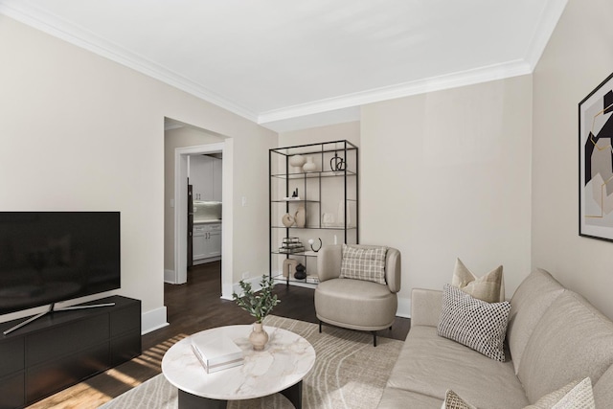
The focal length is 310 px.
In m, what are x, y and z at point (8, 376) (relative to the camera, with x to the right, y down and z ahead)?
(-1.75, 1.01, 1.81)

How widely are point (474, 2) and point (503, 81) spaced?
1256 millimetres

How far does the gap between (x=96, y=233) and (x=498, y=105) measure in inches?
151

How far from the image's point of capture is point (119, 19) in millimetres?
2311

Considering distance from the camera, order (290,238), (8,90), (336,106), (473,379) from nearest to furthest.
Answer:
(473,379) < (8,90) < (336,106) < (290,238)

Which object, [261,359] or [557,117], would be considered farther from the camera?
[557,117]

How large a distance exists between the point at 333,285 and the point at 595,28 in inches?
99.0

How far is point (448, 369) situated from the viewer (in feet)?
5.03

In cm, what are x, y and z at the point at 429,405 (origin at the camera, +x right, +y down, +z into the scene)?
(51, 84, 128)

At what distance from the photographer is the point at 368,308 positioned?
8.94 feet

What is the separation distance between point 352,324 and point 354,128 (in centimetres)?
277

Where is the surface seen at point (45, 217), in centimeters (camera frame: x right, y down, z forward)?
(-181, 9, 213)

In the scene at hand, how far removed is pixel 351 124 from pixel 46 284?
12.5ft

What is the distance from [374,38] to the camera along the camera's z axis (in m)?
2.56

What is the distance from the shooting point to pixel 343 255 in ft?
11.0

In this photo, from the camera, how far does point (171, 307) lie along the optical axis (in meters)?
3.74

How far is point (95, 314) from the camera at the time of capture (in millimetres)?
2236

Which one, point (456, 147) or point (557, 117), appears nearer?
point (557, 117)

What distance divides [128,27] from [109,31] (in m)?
0.19

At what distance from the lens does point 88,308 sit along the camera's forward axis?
2.32 metres

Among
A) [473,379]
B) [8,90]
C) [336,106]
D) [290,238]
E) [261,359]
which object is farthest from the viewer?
[290,238]

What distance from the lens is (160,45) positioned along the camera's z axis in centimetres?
267
